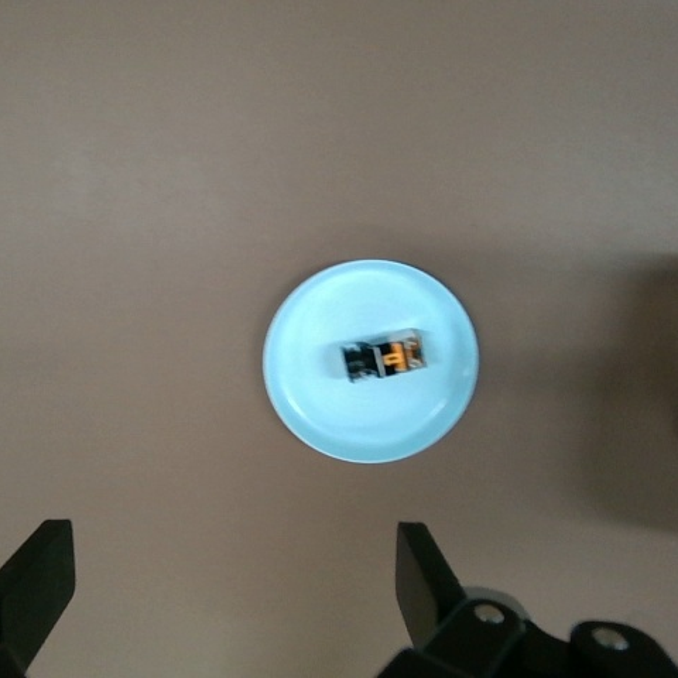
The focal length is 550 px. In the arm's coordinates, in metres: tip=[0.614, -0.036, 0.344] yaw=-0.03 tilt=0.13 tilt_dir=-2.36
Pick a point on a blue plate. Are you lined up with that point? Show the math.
Blue plate: at (370, 420)
Spot straight below the gripper: (291, 347)
Offset right in the picture ≈ 0.073 m
Offset up in the picture ≈ -0.071 m
Picture right, in the arm's axes = (cos(yaw), sin(yaw)) = (cos(-0.03), sin(-0.03)) = (1.000, -0.030)
Picture up, in the arm's axes = (-sin(yaw), cos(yaw)) = (0.030, 1.000)
Move = offset right × picture right + offset up × picture up = 0.073 × (1.000, -0.030) + (-0.071) × (0.030, 1.000) = (0.071, -0.073) m
Goal = tip + move = (0.614, -0.036) + (0.071, -0.073) = (0.685, -0.109) m
Distance to move = √(0.071² + (-0.073)²) = 0.102 m
Lined up (within 0.02 m)? 0.102 ≥ 0.02, so no
